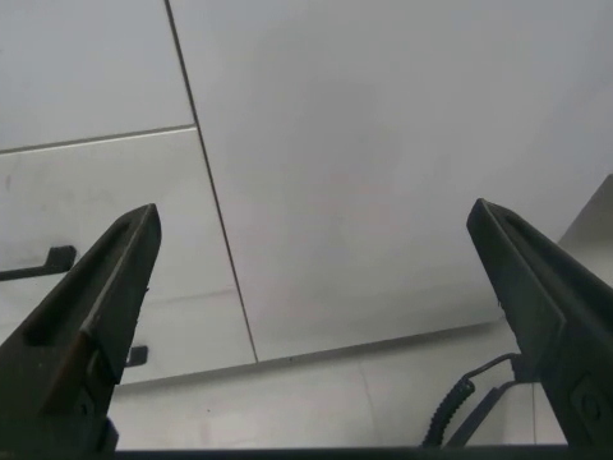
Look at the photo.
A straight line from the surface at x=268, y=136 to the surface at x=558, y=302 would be 255 mm long.
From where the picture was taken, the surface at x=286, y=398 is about 713 mm away.
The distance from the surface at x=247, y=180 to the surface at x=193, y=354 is 338 mm.
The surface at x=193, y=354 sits 582 mm from the camera.
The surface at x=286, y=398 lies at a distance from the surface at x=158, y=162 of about 530 mm.
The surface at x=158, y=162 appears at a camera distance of 313 mm.
